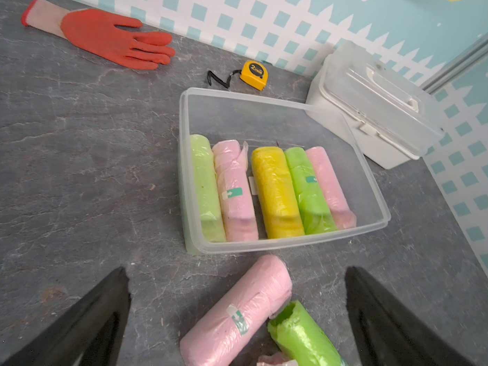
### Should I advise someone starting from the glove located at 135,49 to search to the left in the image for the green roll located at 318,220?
no

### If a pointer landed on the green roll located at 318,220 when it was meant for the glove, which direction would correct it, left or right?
left

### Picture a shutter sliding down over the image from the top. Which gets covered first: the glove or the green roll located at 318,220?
the glove

